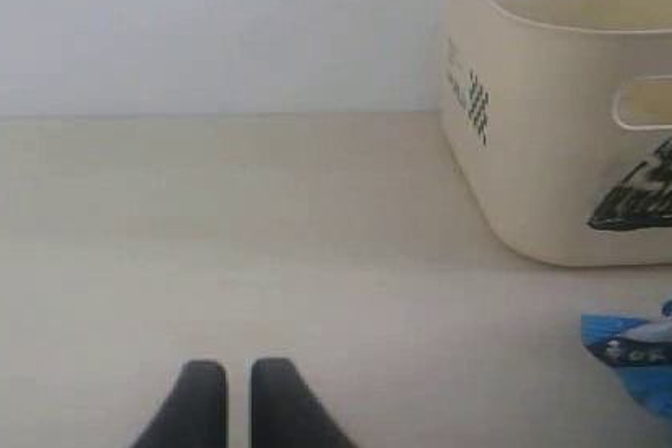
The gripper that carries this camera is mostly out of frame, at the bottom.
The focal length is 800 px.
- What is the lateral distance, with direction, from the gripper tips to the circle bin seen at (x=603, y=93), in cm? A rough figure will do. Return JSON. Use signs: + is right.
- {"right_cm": 17}
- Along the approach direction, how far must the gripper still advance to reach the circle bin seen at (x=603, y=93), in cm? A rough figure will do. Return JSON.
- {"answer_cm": 28}
